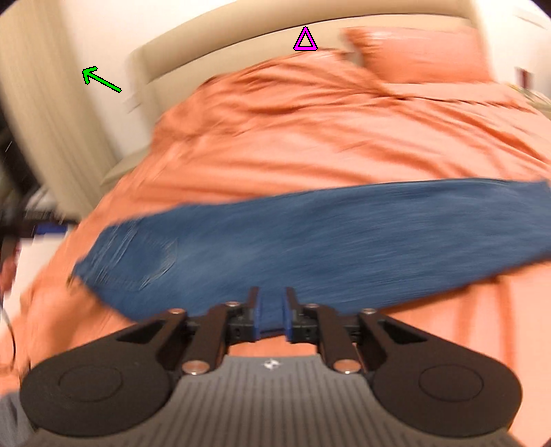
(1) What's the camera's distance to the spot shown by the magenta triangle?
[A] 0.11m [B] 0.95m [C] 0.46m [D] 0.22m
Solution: [B] 0.95m
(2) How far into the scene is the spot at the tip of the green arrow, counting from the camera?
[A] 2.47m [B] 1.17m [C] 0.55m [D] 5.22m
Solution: [B] 1.17m
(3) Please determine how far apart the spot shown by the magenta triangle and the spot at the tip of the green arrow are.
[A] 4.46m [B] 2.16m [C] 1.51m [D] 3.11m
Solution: [C] 1.51m
